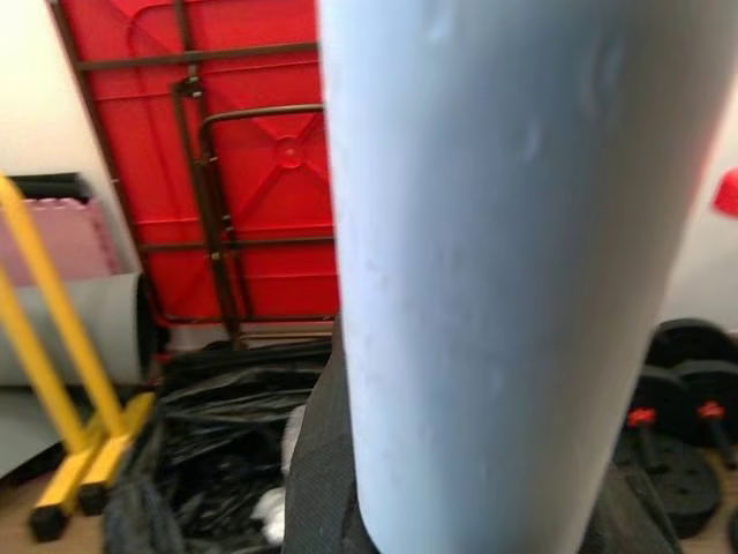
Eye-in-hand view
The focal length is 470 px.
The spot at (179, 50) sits 900 mm from the camera.
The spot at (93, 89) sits 955 mm from the camera.
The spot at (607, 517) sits 63 mm from the camera.
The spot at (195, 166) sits 955 mm from the camera.
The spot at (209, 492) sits 758 mm from the camera.
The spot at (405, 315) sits 48 mm from the camera.
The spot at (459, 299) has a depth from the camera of 45 mm.
